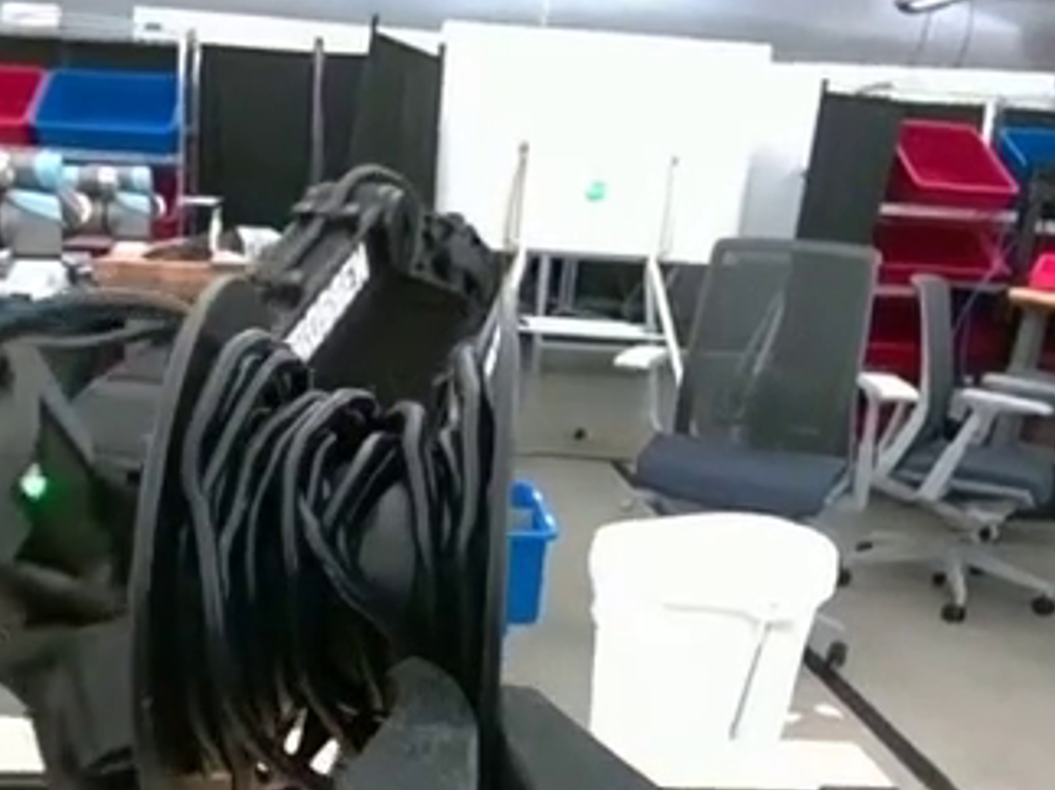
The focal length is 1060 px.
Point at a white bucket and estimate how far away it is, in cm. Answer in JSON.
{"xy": [713, 582], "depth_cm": 177.4}
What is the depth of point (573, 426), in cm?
529.7
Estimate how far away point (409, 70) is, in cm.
366.4
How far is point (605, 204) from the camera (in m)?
4.783
